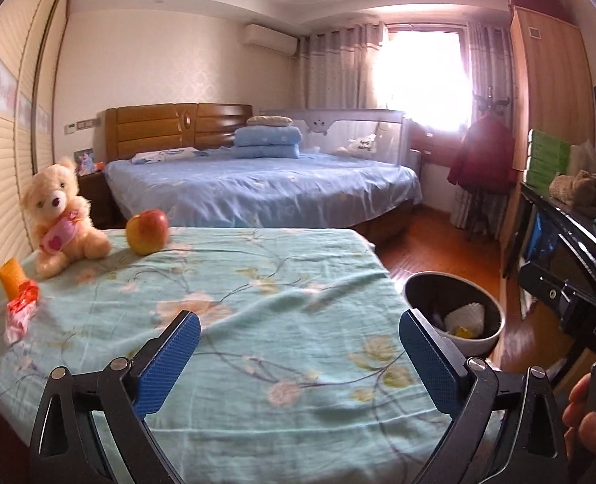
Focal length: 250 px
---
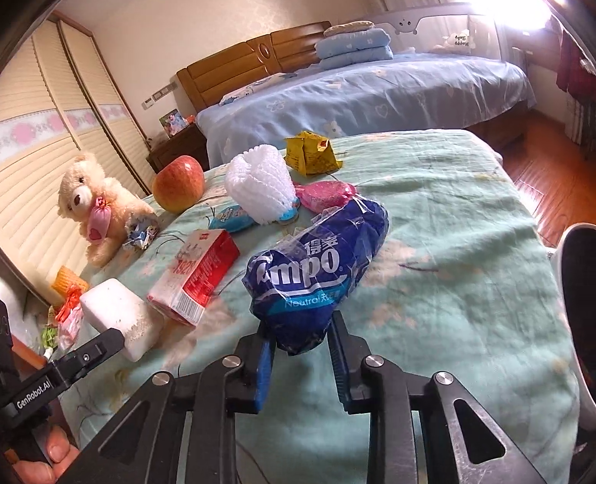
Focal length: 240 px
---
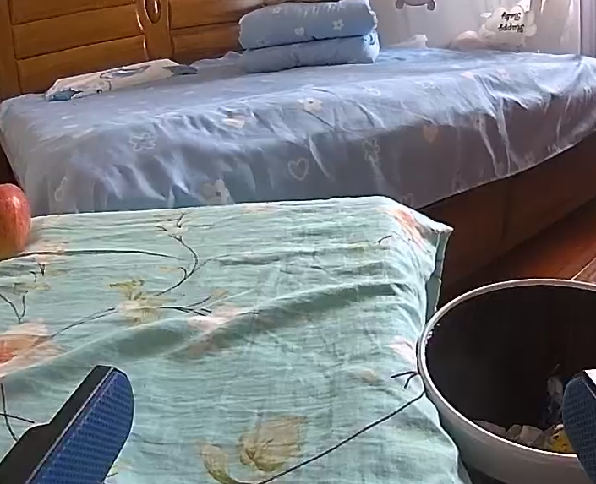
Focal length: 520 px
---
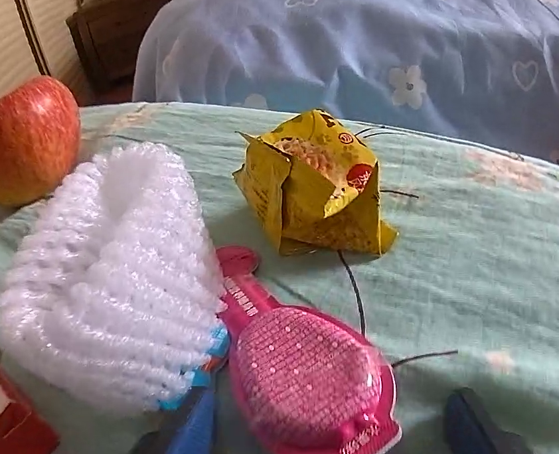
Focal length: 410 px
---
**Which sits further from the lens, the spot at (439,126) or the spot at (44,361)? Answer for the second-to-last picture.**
The spot at (439,126).

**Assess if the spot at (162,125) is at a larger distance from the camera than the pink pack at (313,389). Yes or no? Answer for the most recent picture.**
Yes.

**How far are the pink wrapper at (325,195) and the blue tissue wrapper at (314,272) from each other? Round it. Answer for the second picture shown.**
Around 0.1 meters.

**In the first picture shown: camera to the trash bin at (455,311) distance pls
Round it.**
Around 0.4 meters.

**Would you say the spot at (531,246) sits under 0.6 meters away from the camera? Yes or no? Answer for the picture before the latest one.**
No.

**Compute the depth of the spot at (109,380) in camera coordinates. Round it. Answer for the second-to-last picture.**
Around 0.1 meters.

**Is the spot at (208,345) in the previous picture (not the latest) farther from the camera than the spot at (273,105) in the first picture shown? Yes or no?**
No.

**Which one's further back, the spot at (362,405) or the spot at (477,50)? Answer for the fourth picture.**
The spot at (477,50).

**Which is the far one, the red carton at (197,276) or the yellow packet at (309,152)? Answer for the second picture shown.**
The yellow packet.

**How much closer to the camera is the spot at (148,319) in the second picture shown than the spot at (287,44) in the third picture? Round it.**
1.7 meters.

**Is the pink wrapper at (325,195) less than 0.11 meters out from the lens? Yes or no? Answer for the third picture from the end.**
No.

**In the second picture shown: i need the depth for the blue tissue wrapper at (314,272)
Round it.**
Around 0.1 meters.

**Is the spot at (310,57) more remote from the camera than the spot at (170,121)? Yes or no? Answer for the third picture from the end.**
Yes.

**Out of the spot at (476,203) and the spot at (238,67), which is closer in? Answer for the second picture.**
The spot at (476,203).

